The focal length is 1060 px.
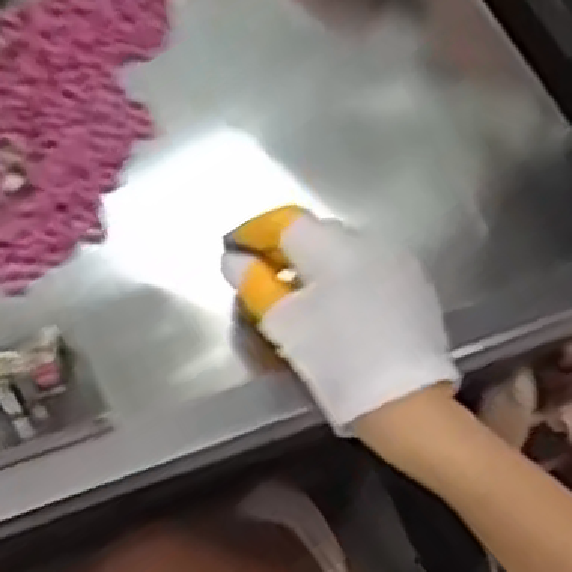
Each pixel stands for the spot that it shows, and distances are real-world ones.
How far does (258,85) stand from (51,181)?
174mm

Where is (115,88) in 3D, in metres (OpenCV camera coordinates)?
(-0.095, -0.110, 0.599)

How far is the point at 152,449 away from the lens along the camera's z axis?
0.498 m

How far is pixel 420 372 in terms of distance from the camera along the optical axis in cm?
47.1

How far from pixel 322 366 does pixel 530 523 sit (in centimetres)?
11.0

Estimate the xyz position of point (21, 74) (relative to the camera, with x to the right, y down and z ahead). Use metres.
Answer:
(-0.145, -0.116, 0.591)

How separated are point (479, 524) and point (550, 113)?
251 mm

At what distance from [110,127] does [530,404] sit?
28.3cm

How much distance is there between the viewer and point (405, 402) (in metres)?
0.457

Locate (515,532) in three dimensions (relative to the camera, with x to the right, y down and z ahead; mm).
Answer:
(97, 104, 443)

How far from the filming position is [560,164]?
582 millimetres

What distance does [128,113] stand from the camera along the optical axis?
23.17 inches

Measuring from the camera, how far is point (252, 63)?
674 millimetres

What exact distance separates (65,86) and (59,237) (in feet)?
0.331

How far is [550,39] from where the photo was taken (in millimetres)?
646

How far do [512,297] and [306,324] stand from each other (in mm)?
120

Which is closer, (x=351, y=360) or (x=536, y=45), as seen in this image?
(x=351, y=360)

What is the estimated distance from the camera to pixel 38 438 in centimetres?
47.8

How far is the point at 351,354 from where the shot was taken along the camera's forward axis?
469 millimetres
